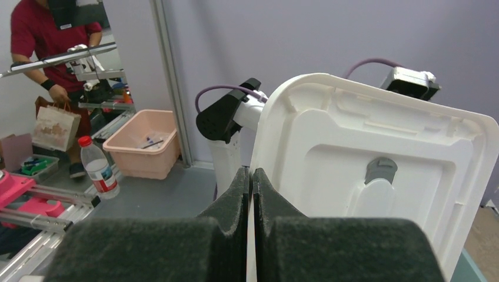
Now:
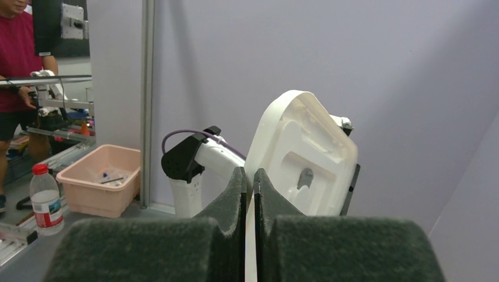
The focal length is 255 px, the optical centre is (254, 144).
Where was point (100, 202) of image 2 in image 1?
[145, 165]
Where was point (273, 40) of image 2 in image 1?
out of view
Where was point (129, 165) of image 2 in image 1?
[169, 127]
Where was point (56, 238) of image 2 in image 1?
[115, 201]
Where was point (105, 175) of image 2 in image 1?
[148, 139]
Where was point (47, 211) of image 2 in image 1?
[101, 178]
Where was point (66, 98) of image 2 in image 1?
[103, 69]
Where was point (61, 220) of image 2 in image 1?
[116, 184]
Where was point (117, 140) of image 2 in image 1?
[153, 104]
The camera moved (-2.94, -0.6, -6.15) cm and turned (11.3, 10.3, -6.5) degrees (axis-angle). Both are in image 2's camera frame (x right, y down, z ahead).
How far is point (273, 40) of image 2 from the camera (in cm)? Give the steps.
In image 1: out of view, so can't triangulate
Estimated depth ≈ 71.6 cm
